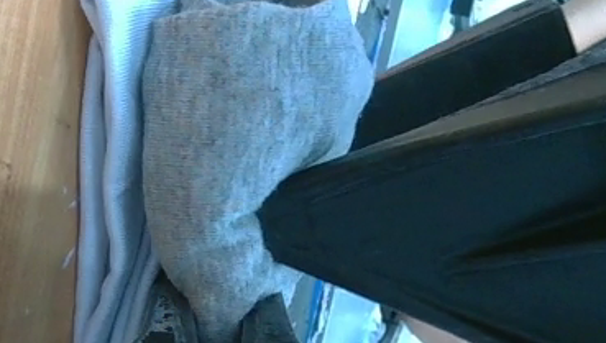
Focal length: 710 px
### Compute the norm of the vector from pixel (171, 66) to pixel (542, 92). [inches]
About 2.3 in

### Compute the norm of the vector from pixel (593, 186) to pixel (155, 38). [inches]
About 2.9 in

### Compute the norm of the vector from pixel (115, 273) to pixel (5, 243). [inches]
About 1.0 in

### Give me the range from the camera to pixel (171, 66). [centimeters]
About 11.8 cm

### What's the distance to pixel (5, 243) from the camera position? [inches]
About 4.2 in

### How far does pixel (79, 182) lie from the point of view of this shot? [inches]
About 4.9 in

